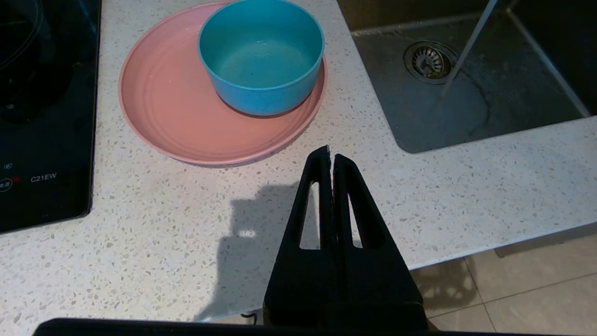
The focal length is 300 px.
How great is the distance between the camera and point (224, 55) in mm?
312

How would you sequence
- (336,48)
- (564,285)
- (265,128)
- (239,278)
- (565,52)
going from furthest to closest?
(564,285) → (565,52) → (336,48) → (265,128) → (239,278)

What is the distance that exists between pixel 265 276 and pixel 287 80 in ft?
0.622

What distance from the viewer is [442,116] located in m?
0.586

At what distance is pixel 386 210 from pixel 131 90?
268 mm

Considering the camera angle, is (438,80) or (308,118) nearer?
(308,118)

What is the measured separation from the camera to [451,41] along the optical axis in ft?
2.182

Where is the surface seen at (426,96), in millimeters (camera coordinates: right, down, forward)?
(250, -151, 605)

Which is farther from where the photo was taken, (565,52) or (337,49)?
(565,52)

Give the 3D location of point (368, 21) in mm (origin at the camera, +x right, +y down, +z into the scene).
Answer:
(139, -316, 634)

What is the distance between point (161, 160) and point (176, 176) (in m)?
0.024

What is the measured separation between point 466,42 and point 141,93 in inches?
26.29

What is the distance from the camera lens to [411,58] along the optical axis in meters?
0.643

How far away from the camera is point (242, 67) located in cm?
31.8

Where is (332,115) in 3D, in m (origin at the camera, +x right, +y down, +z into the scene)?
(0.032, -0.059, 0.311)

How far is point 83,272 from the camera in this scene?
24.4 centimetres

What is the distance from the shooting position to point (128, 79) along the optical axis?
0.973ft

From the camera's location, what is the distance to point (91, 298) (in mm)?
236

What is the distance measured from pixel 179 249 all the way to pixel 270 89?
152 millimetres

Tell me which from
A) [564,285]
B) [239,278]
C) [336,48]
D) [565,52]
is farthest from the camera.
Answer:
[564,285]

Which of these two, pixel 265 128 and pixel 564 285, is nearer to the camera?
pixel 265 128

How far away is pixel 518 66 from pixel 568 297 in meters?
0.876

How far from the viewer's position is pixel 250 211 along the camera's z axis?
266mm
